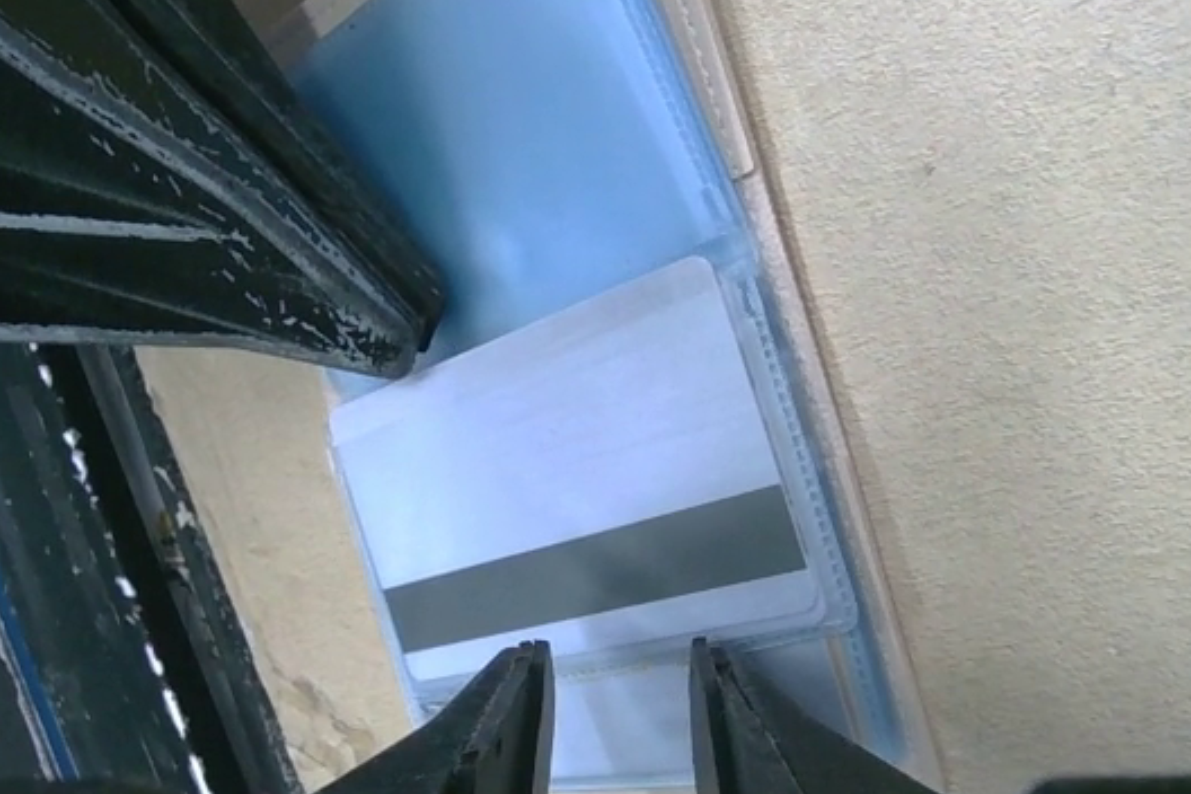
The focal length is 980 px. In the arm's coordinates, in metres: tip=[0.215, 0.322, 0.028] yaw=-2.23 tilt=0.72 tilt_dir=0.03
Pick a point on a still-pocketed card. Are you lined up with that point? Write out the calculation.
Still-pocketed card: pixel (567, 463)
Going straight down, the gripper lands at: (661, 598)
Gap right in the picture ≈ -0.019 m
Gap up in the picture ≈ 0.020 m
Picture right, in the arm's axes = (cos(yaw), sin(yaw)) = (cos(-2.23), sin(-2.23)) = (-0.612, -0.790)
Picture up, in the arm's axes = (-sin(yaw), cos(yaw)) = (0.790, -0.612)
Move = gap right × picture right + gap up × picture up = -0.019 × (-0.612, -0.790) + 0.020 × (0.790, -0.612) = (0.027, 0.003) m
New position = tip + move = (0.215, 0.322) + (0.027, 0.003) = (0.242, 0.325) m
Length of the move = √(0.027² + 0.003²) = 0.027 m
Lined up (within 0.02 m)? 0.027 ≥ 0.02, so no
